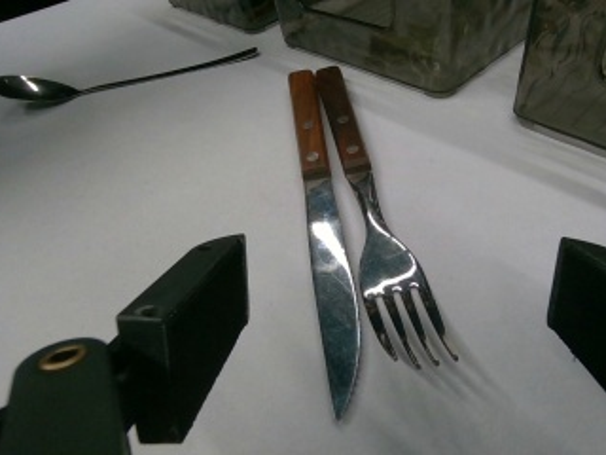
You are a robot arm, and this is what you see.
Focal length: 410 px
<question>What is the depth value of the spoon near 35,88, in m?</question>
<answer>0.287 metres from the camera.</answer>
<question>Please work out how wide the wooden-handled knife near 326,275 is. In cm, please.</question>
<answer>The wooden-handled knife near 326,275: about 1.4 centimetres.</answer>
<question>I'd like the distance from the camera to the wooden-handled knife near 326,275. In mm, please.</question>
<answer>Close to 156 millimetres.</answer>
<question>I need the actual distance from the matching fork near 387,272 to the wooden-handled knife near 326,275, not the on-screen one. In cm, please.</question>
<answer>I'd say 2.3 centimetres.</answer>
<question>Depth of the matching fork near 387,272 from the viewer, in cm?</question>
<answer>The matching fork near 387,272 sits about 15.4 centimetres away.</answer>
